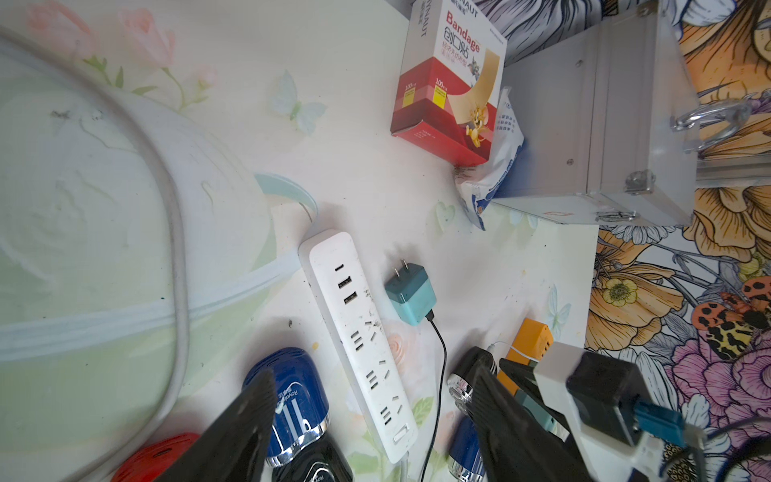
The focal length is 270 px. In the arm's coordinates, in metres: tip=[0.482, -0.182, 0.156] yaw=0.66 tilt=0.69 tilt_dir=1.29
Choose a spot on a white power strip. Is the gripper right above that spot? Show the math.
White power strip: pixel (327, 252)
Going straight down, the gripper lands at: (275, 288)
Offset right in the picture ≈ 0.034 m
Offset up in the picture ≈ 0.028 m
Picture right, in the arm's axes = (cos(yaw), sin(yaw)) = (cos(0.66), sin(0.66)) = (0.790, 0.613)
Picture up, in the arm's axes = (-sin(yaw), cos(yaw)) = (-0.613, 0.790)
Move = offset right * picture right + offset up * picture up = 0.034 * (0.790, 0.613) + 0.028 * (-0.613, 0.790) = (0.010, 0.043) m
Goal = tip + move = (0.482, -0.182) + (0.010, 0.043) = (0.492, -0.139) m
Length of the move = sqrt(0.010^2 + 0.043^2) = 0.044 m
Lined up (within 0.02 m)? 0.044 >= 0.02, so no
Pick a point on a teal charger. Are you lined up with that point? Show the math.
Teal charger: pixel (408, 288)
Going straight down, the gripper lands at: (275, 288)
Offset right in the picture ≈ 0.121 m
Offset up in the picture ≈ -0.014 m
Picture right, in the arm's axes = (cos(yaw), sin(yaw)) = (cos(0.66), sin(0.66)) = (0.790, 0.613)
Picture up, in the arm's axes = (-sin(yaw), cos(yaw)) = (-0.613, 0.790)
Move = offset right * picture right + offset up * picture up = 0.121 * (0.790, 0.613) + (-0.014) * (-0.613, 0.790) = (0.104, 0.063) m
Goal = tip + move = (0.482, -0.182) + (0.104, 0.063) = (0.586, -0.119) m
Length of the move = sqrt(0.104^2 + 0.063^2) = 0.122 m
Lined up (within 0.02 m)? 0.122 >= 0.02, so no
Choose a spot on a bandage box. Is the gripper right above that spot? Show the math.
Bandage box: pixel (456, 45)
Going straight down, the gripper lands at: (275, 288)
Offset right in the picture ≈ 0.161 m
Offset up in the picture ≈ 0.203 m
Picture right, in the arm's axes = (cos(yaw), sin(yaw)) = (cos(0.66), sin(0.66)) = (0.790, 0.613)
Picture up, in the arm's axes = (-sin(yaw), cos(yaw)) = (-0.613, 0.790)
Move = offset right * picture right + offset up * picture up = 0.161 * (0.790, 0.613) + 0.203 * (-0.613, 0.790) = (0.003, 0.259) m
Goal = tip + move = (0.482, -0.182) + (0.003, 0.259) = (0.485, 0.077) m
Length of the move = sqrt(0.003^2 + 0.259^2) = 0.259 m
Lined up (within 0.02 m)? 0.259 >= 0.02, so no
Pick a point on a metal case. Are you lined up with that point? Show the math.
Metal case: pixel (600, 92)
Going straight down, the gripper lands at: (275, 288)
Offset right in the picture ≈ 0.271 m
Offset up in the picture ≈ 0.160 m
Picture right, in the arm's axes = (cos(yaw), sin(yaw)) = (cos(0.66), sin(0.66)) = (0.790, 0.613)
Picture up, in the arm's axes = (-sin(yaw), cos(yaw)) = (-0.613, 0.790)
Move = offset right * picture right + offset up * picture up = 0.271 * (0.790, 0.613) + 0.160 * (-0.613, 0.790) = (0.116, 0.293) m
Goal = tip + move = (0.482, -0.182) + (0.116, 0.293) = (0.598, 0.111) m
Length of the move = sqrt(0.116^2 + 0.293^2) = 0.315 m
Lined up (within 0.02 m)? 0.315 >= 0.02, so no
